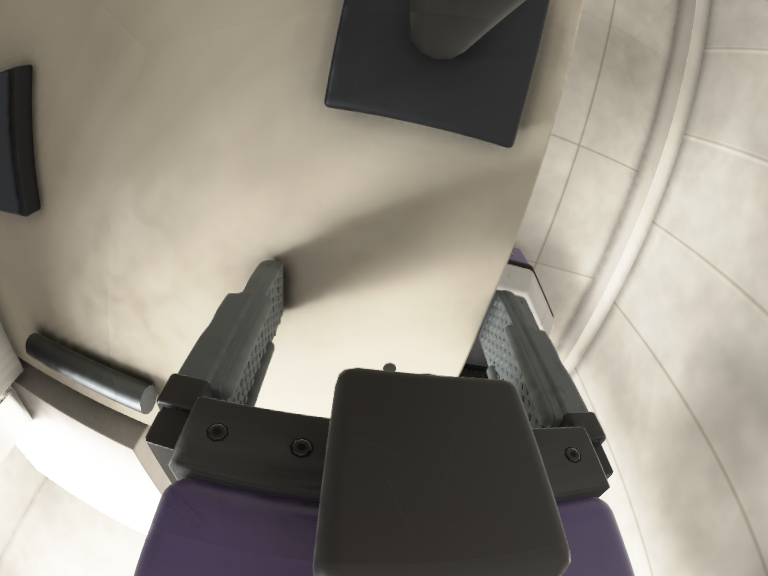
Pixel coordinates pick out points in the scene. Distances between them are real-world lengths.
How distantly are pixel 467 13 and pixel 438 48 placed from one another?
0.037 meters

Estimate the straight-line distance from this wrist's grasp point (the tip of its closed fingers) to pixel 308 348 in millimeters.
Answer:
48

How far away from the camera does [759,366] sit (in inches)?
16.22

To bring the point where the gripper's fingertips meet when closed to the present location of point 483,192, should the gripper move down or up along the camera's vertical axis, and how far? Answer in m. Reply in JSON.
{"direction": "up", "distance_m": 0.042}

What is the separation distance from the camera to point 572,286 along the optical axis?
1093 mm

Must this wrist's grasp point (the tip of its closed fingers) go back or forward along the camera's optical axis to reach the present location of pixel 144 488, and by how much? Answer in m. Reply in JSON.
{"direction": "forward", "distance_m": 0.120}

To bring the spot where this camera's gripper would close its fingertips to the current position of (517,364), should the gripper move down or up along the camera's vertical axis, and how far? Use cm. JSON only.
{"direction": "down", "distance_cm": 2.2}

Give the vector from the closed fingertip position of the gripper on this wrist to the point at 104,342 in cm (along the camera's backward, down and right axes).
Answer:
(-3.1, 3.2, -19.7)

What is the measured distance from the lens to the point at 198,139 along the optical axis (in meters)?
0.122

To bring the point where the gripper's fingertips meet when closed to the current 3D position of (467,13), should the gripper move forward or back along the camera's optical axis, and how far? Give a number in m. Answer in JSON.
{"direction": "back", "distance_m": 0.122}

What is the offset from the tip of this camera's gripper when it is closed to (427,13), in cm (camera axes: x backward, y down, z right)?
(11.4, -5.0, 0.5)

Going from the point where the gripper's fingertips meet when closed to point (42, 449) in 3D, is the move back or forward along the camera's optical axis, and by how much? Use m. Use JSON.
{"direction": "forward", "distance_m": 0.161}

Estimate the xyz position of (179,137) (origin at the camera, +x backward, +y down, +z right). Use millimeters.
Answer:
(-121, -63, -86)

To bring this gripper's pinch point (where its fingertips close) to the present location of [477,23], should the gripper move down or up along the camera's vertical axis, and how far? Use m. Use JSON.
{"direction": "up", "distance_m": 0.046}

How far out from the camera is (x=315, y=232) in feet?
0.460

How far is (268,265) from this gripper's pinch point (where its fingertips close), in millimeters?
55

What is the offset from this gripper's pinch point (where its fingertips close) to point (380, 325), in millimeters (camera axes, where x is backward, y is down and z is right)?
(-3, 11, -3)

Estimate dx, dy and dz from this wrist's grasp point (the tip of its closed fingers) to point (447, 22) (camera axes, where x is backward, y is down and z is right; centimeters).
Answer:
(11.4, -4.8, 0.9)
